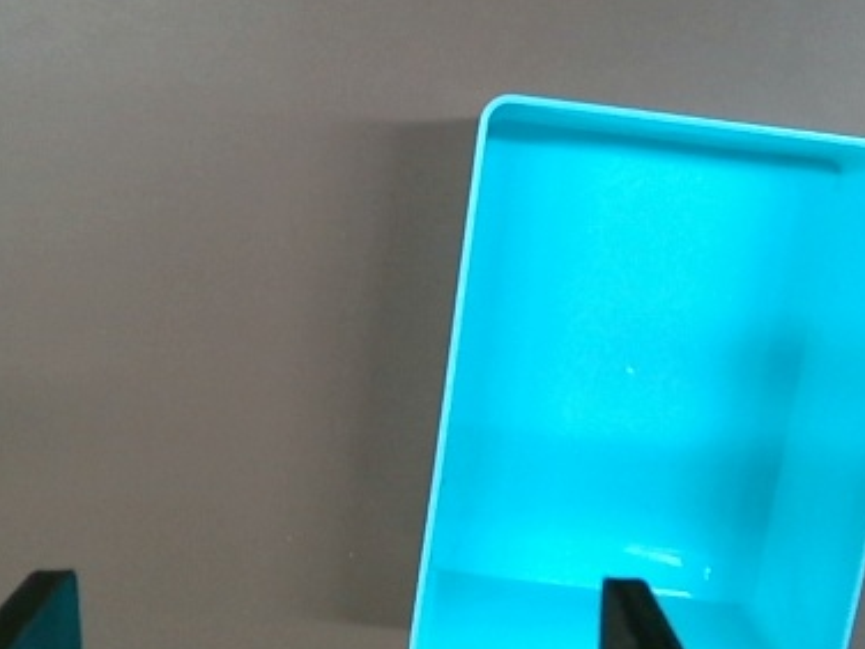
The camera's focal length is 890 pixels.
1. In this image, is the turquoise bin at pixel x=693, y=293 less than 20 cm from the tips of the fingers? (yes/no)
No
